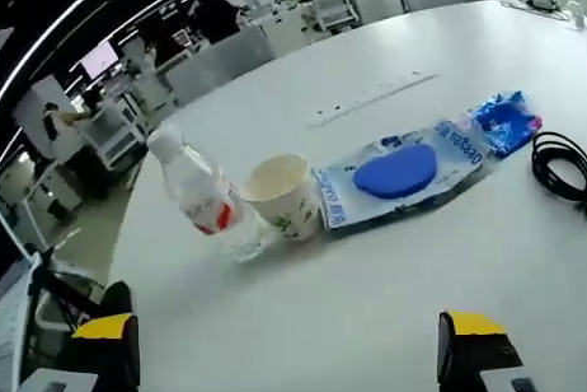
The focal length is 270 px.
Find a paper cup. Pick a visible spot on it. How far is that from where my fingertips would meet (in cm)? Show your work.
Where the fingertips would meet: pixel (283, 302), depth: about 12.4 cm
Paper cup: pixel (283, 197), depth: about 25.0 cm
Ahead = object depth - fingertip depth = 25.0 - 12.4 = 12.6 cm
Right of the fingertips: about -0.2 cm
Down from the fingertips: about -5.2 cm
Total distance = sqrt(ahead^2 + right^2 + down^2) = sqrt(12.6^2 + (-0.2)^2 + (-5.2)^2) = 13.6 cm
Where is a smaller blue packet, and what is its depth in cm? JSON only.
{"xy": [502, 120], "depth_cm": 28.0}
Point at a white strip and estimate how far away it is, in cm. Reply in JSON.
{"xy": [372, 99], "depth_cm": 45.7}
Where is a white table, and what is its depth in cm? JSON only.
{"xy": [294, 368], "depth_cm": 20.4}
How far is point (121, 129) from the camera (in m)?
2.197
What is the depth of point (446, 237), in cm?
23.2
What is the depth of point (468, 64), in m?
0.435
